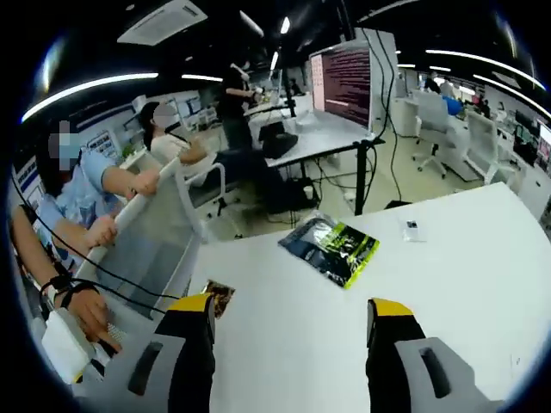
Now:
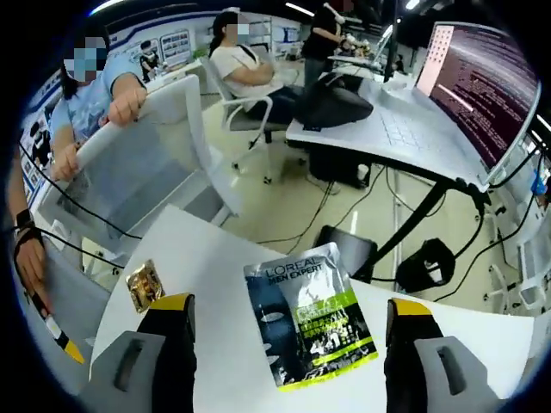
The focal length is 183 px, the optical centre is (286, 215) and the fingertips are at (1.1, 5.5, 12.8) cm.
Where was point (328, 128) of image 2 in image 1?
[284, 154]
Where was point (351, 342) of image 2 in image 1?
[359, 243]
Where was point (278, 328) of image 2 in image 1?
[317, 255]
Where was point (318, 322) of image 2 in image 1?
[334, 242]
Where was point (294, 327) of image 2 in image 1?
[324, 251]
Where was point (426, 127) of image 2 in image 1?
[329, 130]
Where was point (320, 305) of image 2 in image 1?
[328, 236]
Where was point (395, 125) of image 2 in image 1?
[314, 137]
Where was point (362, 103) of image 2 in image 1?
[290, 136]
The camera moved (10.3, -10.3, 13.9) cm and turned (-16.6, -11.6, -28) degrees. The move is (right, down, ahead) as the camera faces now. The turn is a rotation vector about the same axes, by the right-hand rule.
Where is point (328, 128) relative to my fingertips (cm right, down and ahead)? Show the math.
In image 1: (284, 154)
Lens distortion: small
Without the rotation = (284, 154) rotated by (16.6, 11.6, 28) degrees = (372, 103)
Parallax in x = 372 − 328 = 44 px
Pixels from centre = 372 − 286 = 86 px
Depth = (focal length × move right − pixels from centre × move ahead) ÷ parallax = (183 × 10.3 − 86 × 13.9) ÷ 44 = (1884.9 − 1195.4) ÷ 44 = 689.5 ÷ 44 = 15.7 cm
Right of the camera ≈ 4.0 cm
Down from the camera ≈ -8.3 cm
From the fingertips = (right, down, depth) − fingertips = (4.0, -8.3, 15.7) − (1.1, 5.5, 12.8) = (2.9, -13.8, 2.9) cm
Between the fingers? no
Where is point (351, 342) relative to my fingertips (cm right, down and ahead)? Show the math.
In image 1: (359, 243)
Lens distortion: too large to triangulate
Depth by eye ≈ 15.5 cm
Right of the camera ≈ 7.2 cm
Down from the camera ≈ 14.0 cm
From the fingertips = (right, down, depth) − fingertips = (7.2, 14.0, 15.5) − (1.1, 5.5, 12.8) = (6.1, 8.5, 2.7) cm
Between the fingers? no
